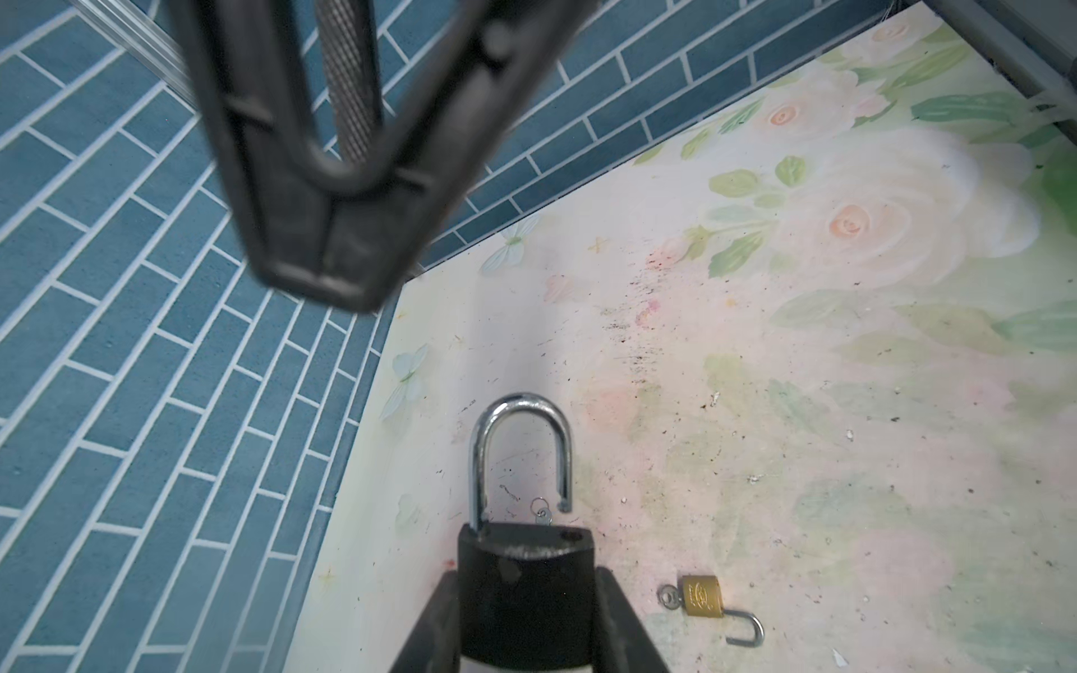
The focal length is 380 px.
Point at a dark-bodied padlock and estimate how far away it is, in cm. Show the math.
Position in the image: (525, 566)
Endpoints: (460, 531), (589, 531)
Apparent size = 589 - 460 = 129 px
True size ≈ 3.1 cm
Distance = focal length * true size / apparent size = 380 * 3.1 / 129 = 9.1 cm
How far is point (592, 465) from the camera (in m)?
0.320
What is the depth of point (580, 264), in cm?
44.2
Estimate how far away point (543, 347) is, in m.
0.416
